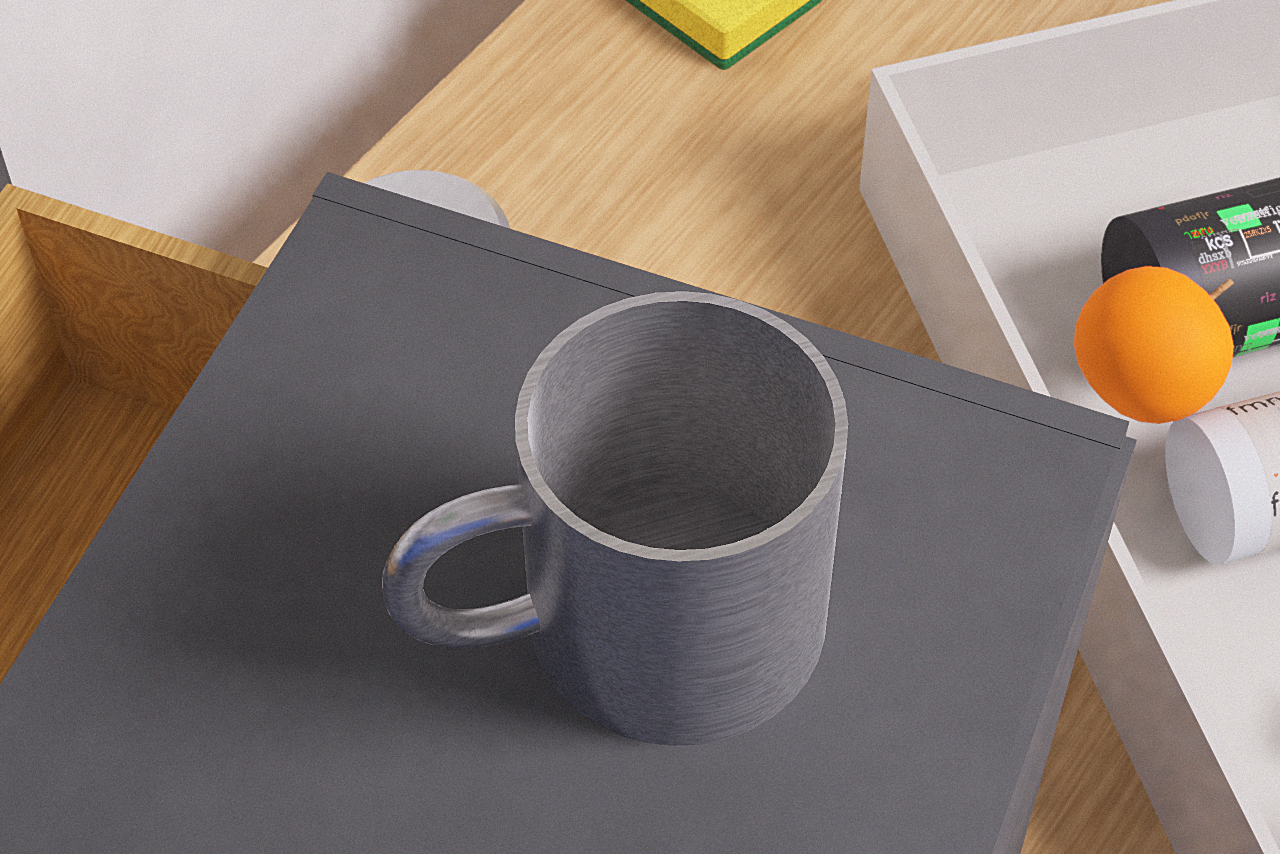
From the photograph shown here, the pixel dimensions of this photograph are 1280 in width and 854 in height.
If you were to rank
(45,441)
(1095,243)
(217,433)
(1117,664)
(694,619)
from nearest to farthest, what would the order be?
(694,619), (217,433), (45,441), (1117,664), (1095,243)

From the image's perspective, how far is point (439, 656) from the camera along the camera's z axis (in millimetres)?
626

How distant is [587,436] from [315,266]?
0.425 feet

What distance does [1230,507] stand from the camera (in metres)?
0.905

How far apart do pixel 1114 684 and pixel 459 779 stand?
0.366 metres

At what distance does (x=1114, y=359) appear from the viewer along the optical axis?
2.960ft

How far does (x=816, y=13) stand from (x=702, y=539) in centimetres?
54.0

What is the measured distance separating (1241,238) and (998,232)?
12.2 cm

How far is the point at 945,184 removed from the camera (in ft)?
3.484

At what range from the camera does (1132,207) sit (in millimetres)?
1054

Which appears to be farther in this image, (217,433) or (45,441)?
(45,441)

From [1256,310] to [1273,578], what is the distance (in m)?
0.107

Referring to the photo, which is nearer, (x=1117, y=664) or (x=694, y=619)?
(x=694, y=619)

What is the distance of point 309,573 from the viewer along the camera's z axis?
641 mm

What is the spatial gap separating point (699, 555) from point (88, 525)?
0.322 meters

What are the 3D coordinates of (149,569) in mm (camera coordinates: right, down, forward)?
(-131, 38, 642)

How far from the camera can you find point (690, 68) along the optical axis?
43.63 inches

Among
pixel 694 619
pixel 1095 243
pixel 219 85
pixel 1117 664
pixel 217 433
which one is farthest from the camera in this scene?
pixel 219 85

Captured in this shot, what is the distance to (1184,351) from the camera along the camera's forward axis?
0.895m

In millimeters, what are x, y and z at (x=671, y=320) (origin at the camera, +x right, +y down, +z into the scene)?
(8, -26, 590)

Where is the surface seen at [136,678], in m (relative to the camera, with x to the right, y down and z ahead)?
(-0.130, 0.065, 0.622)

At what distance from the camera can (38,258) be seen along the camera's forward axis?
0.779 metres
